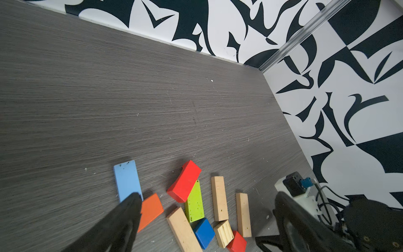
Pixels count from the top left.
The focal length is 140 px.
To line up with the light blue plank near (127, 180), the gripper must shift left.
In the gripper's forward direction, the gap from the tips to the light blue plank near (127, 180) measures 0.09 meters.
